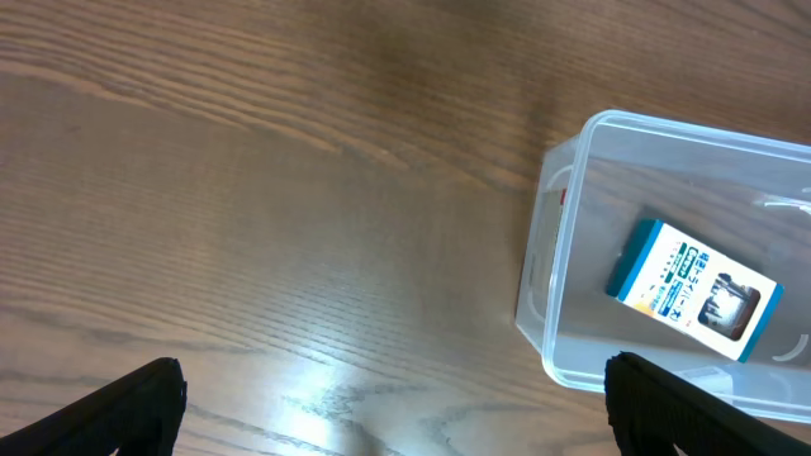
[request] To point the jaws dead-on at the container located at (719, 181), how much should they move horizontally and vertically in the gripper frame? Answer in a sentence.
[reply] Move the gripper 11.3 in right and 2.2 in down.
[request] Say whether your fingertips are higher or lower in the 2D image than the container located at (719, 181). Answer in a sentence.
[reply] The fingertips are lower in the 2D image.
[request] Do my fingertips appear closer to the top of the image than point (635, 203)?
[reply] No.
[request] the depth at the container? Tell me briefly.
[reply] Estimated at 14.9 in.
